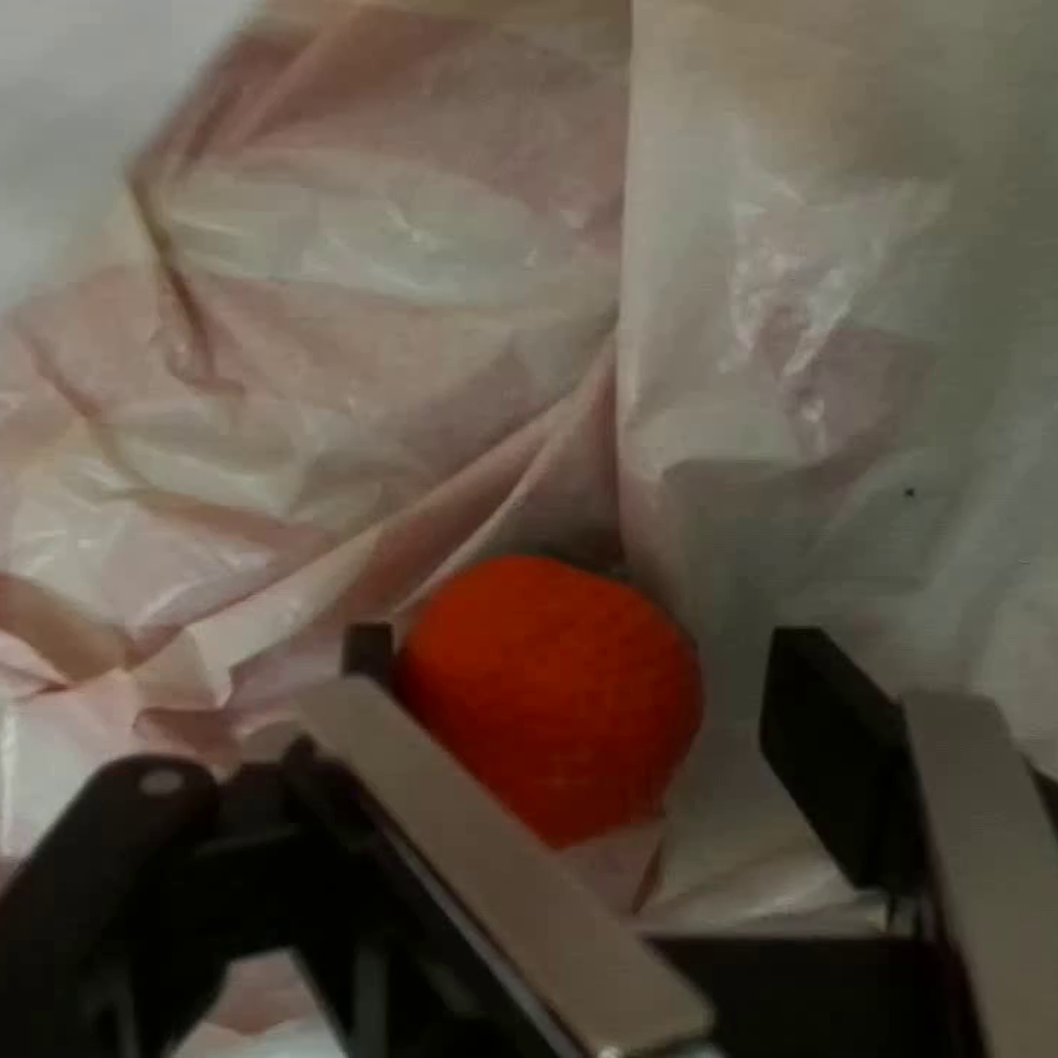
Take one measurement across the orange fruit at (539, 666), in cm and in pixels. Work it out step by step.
True size ≈ 4.1 cm
Opposite edges: (449, 582), (666, 786)
Apparent size = √((666 - 449)² + (786 - 582)²) = 298 px
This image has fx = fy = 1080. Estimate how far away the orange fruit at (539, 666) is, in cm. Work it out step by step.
Depth = focal length × true size / apparent size = 1080 × 4.1 / 298 = 14.9 cm
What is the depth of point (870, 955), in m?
0.093
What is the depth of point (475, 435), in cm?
17.2
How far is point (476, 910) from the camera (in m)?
0.087
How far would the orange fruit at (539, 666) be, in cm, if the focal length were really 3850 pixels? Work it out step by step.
Depth = focal length × true size / apparent size = 3850 × 4.1 / 298 = 53.0 cm
